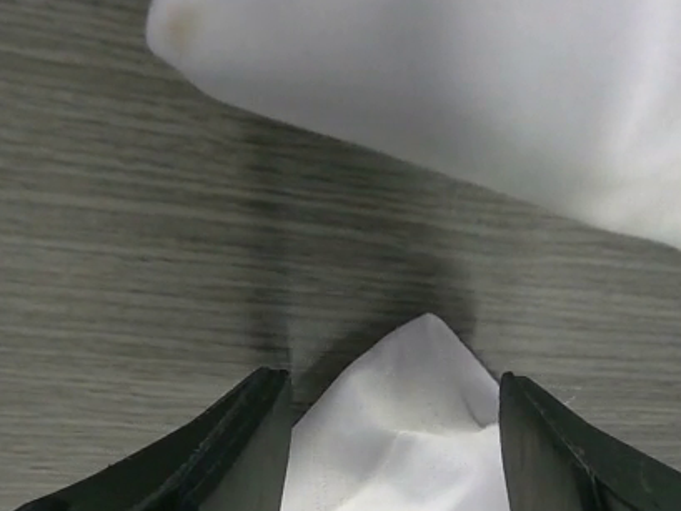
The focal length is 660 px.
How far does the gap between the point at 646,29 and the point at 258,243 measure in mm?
86

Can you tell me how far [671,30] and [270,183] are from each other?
3.15 inches

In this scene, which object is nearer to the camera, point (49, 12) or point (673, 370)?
point (49, 12)

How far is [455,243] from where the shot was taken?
0.489 feet

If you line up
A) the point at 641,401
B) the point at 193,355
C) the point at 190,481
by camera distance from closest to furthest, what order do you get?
the point at 190,481 → the point at 193,355 → the point at 641,401

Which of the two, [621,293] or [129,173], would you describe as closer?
[129,173]

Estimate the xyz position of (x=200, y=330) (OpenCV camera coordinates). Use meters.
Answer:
(-0.031, 0.017, 0.152)

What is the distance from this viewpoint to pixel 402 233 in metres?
0.147

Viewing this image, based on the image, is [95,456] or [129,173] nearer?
[129,173]

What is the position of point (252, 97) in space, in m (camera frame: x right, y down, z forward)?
(-0.013, -0.024, 0.103)

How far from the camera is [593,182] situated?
112mm

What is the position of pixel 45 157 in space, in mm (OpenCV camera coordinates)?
(-56, -19, 133)

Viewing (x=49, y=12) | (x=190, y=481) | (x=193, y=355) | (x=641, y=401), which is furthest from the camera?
(x=641, y=401)

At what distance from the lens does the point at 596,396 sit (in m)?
0.172

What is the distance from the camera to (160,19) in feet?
0.304

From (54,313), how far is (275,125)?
0.063 m

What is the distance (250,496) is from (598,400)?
10.8 cm

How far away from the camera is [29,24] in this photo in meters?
0.124

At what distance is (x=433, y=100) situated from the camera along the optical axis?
10.1cm

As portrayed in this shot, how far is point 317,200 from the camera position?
0.142m

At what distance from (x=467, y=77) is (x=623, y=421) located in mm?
124

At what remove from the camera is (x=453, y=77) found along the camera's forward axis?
0.099 m
